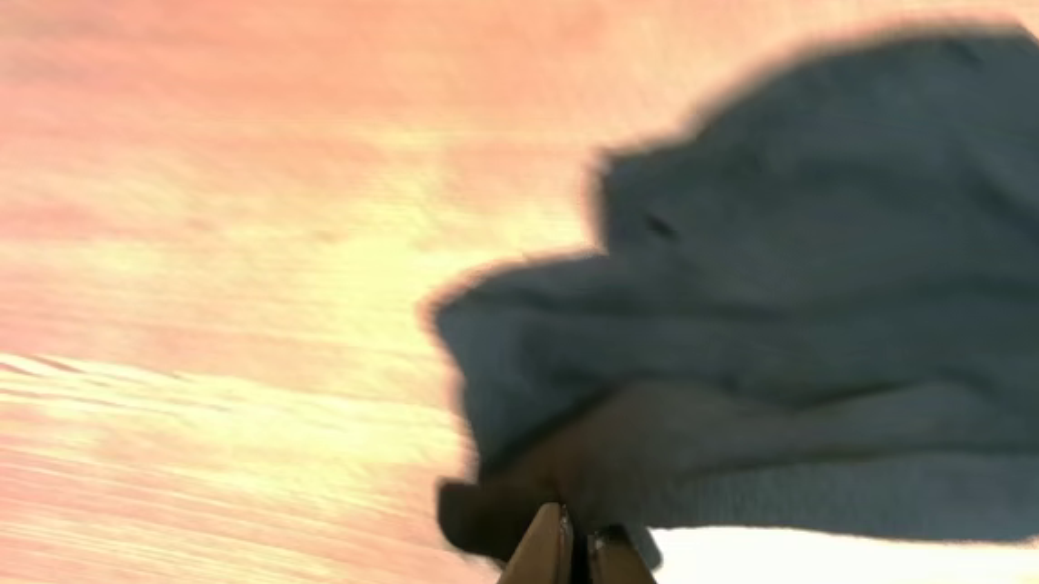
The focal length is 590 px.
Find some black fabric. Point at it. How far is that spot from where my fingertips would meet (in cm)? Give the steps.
Where the fingertips would meet: at (577, 535), depth ~ 9.5 cm
Black fabric: at (847, 345), depth ~ 40.6 cm
Ahead = object depth - fingertip depth = 40.6 - 9.5 = 31.1 cm
Right of the fingertips ~ 18.4 cm
Down from the fingertips ~ -2.1 cm
Distance = sqrt(ahead**2 + right**2 + down**2) = sqrt(31.1**2 + 18.4**2 + (-2.1)**2) = 36.2 cm
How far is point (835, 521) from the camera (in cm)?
39.3
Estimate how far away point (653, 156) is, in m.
0.443
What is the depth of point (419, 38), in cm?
47.4
